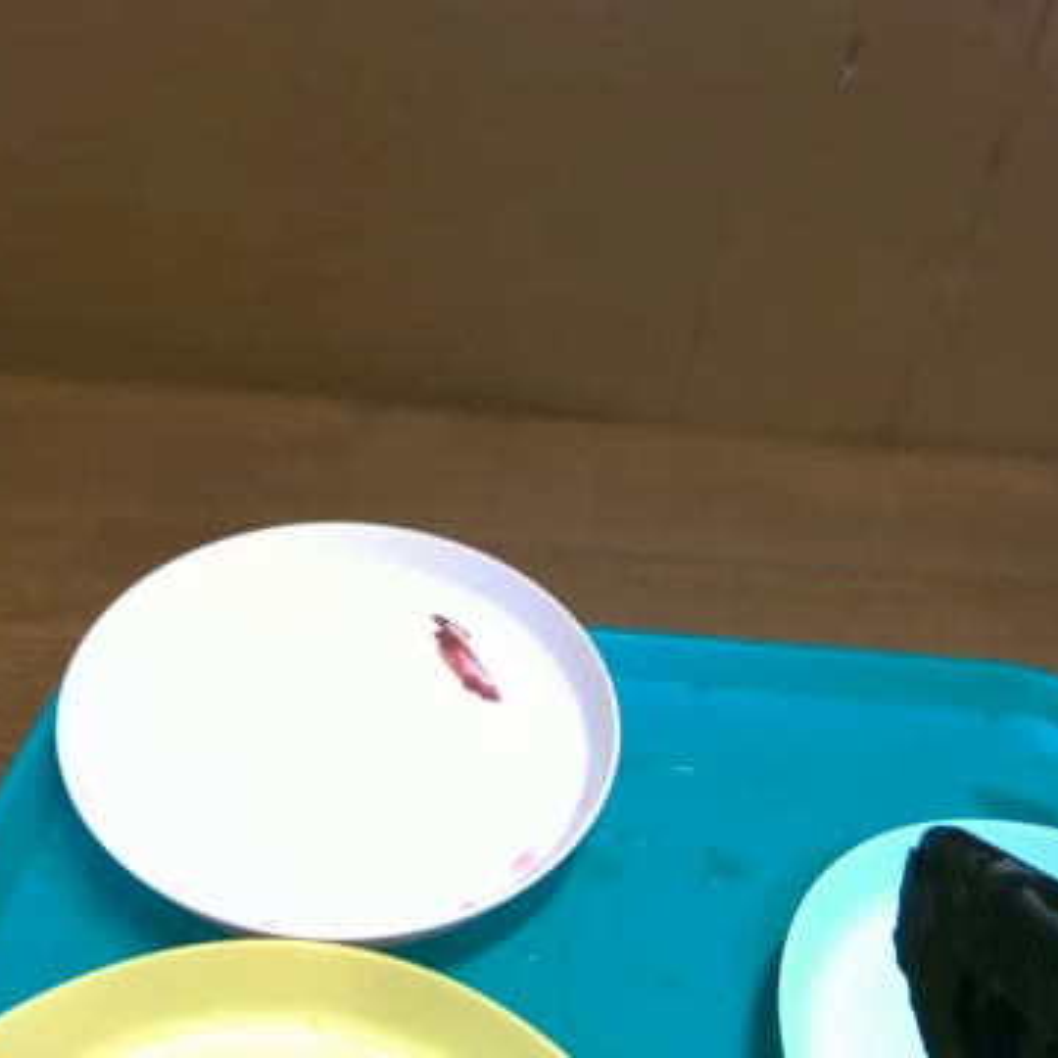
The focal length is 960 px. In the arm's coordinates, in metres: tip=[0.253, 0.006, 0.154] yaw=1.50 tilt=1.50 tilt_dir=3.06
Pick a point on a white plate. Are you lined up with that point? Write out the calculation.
White plate: pixel (339, 730)
Where the gripper would land if it went straight down: below the image
Error right in the image ≈ -0.020 m
Error up in the image ≈ 0.192 m
Image right, in the arm's axes = (cos(yaw), sin(yaw)) = (cos(1.50), sin(1.50)) = (0.071, 0.997)
Image up, in the arm's axes = (-sin(yaw), cos(yaw)) = (-0.997, 0.071)
Move = error right * image right + error up * image up = -0.020 * (0.071, 0.997) + 0.192 * (-0.997, 0.071) = (-0.193, -0.006) m
Goal = tip + move = (0.253, 0.006) + (-0.193, -0.006) = (0.060, 0.000) m
Distance to move = sqrt((-0.193)^2 + (-0.006)^2) = 0.193 m
Lined up (within 0.02 m)? 0.193 >= 0.02, so no
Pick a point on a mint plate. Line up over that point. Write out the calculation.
Mint plate: pixel (847, 956)
Where the gripper would land if it went straight down: below the image
Error right in the image ≈ 0.134 m
Error up in the image ≈ 0.109 m
Image right, in the arm's axes = (cos(yaw), sin(yaw)) = (cos(1.50), sin(1.50)) = (0.071, 0.997)
Image up, in the arm's axes = (-sin(yaw), cos(yaw)) = (-0.997, 0.071)
Move = error right * image right + error up * image up = 0.134 * (0.071, 0.997) + 0.109 * (-0.997, 0.071) = (-0.099, 0.141) m
Goal = tip + move = (0.253, 0.006) + (-0.099, 0.141) = (0.154, 0.147) m
Distance to move = sqrt((-0.099)^2 + 0.141^2) = 0.172 m
Lined up to begin with (within 0.02 m)? 0.172 >= 0.02, so no
